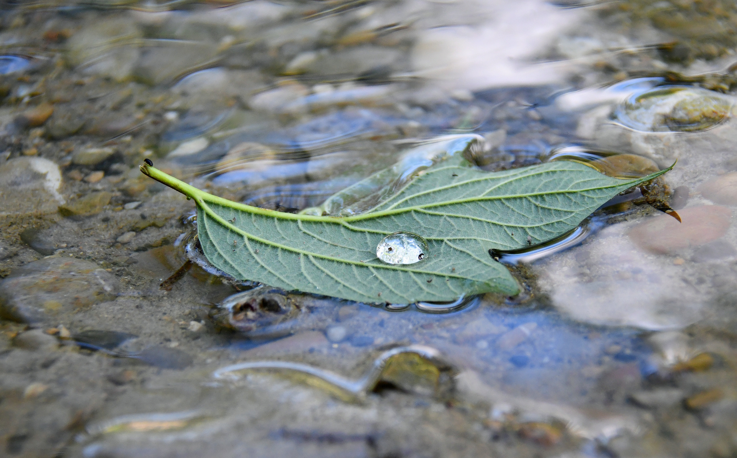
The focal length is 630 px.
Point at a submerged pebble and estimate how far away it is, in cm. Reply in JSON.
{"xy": [674, 109], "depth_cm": 16.2}
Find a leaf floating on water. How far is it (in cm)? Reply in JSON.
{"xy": [417, 209], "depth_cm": 13.4}
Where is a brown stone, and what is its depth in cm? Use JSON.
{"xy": [682, 231], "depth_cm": 12.6}
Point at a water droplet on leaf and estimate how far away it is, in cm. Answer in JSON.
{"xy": [401, 248], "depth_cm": 12.6}
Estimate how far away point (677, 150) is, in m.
0.151
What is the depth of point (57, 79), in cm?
19.5
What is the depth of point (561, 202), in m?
0.130
